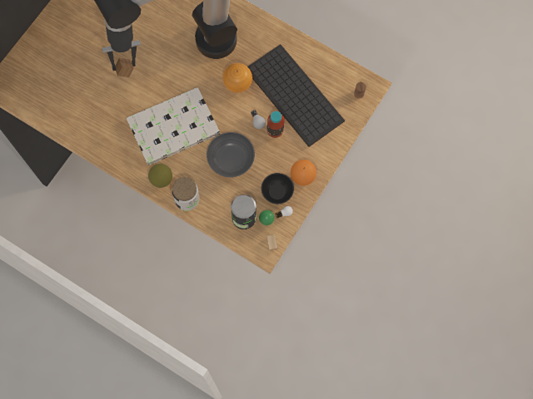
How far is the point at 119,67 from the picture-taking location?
7.659ft

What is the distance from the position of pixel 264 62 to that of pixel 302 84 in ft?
0.422

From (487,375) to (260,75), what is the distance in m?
1.437

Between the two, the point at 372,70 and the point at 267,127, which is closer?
the point at 267,127

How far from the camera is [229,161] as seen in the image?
7.822 feet

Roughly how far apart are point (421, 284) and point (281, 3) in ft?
4.228

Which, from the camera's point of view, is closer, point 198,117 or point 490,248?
point 198,117

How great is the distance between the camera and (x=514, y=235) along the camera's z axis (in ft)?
10.622

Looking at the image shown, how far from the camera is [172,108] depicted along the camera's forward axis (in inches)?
94.99

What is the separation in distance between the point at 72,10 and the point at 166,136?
19.80 inches

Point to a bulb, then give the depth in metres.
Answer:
(257,120), 2.387 metres

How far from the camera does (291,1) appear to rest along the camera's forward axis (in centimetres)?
352.0

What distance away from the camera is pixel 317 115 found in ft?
7.919

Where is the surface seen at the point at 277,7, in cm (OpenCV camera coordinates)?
(4.6, -79.2, 351.0)

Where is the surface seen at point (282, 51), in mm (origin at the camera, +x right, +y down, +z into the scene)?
(47, -430, 2473)

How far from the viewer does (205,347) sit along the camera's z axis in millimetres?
3099

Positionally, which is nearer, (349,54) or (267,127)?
(267,127)

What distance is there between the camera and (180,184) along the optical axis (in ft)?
7.414

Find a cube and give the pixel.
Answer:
(124,67)
